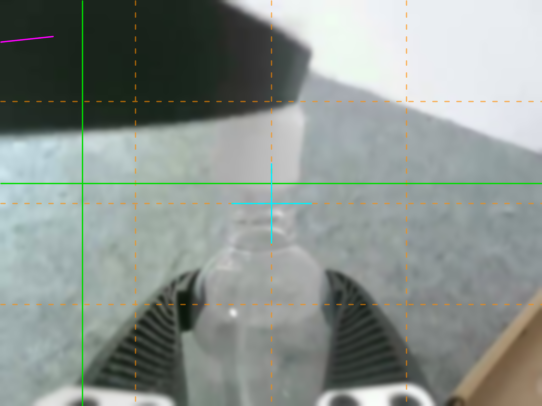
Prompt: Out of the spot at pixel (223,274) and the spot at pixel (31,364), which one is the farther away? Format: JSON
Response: {"value": "spot at pixel (31,364)"}

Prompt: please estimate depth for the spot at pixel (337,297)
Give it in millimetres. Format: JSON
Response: {"value_mm": 111}

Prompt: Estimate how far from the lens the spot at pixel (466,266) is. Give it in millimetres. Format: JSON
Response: {"value_mm": 252}

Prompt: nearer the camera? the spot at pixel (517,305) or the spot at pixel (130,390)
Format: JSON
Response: {"value": "spot at pixel (130,390)"}

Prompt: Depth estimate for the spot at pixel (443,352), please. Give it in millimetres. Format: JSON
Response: {"value_mm": 215}

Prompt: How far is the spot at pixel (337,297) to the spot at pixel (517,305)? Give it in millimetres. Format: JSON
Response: {"value_mm": 178}

